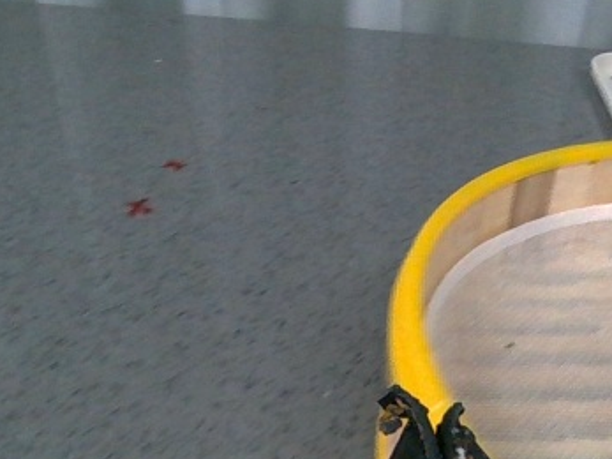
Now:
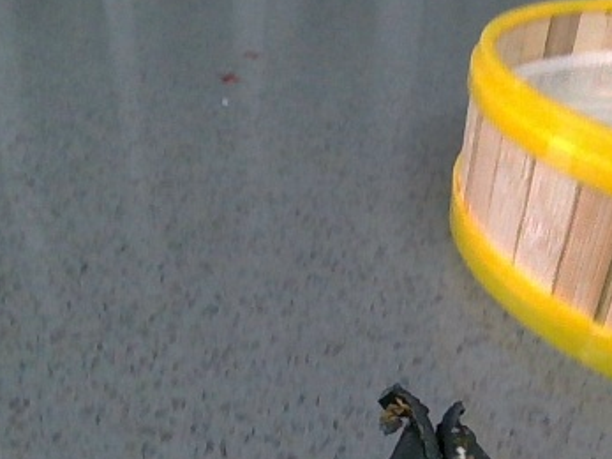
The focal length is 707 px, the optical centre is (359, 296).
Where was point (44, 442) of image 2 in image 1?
out of view
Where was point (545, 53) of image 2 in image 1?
[510, 221]
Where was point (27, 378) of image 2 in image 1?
out of view
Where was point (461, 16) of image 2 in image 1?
[435, 84]
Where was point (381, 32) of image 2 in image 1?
[339, 115]
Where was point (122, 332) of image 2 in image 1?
out of view
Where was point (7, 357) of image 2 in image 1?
out of view
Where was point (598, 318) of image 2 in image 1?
out of view
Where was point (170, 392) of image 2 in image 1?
out of view
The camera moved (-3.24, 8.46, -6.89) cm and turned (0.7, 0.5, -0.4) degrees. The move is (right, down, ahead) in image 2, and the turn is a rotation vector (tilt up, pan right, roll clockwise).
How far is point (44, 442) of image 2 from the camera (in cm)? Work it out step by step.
Same point in image 1: out of view, so can't triangulate
Depth by eye ≈ 16.9 cm
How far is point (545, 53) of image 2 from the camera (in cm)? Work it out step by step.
Same point in image 1: (510, 221)
Lens distortion: small
Without the rotation = (510, 221) rotated by (-0.7, -0.5, 0.4) degrees = (504, 231)
Shift in y = 231 - 53 = 178 px
Pixels from centre = 231 - 296 = -65 px
Depth = (focal length · move down - pixels from centre · move ahead) / shift = (707 · 8.46 - (-65) · (-6.89)) / 178 = (5981.22 - 447.85) / 178 = 5533.37 / 178 = 31.1 cm
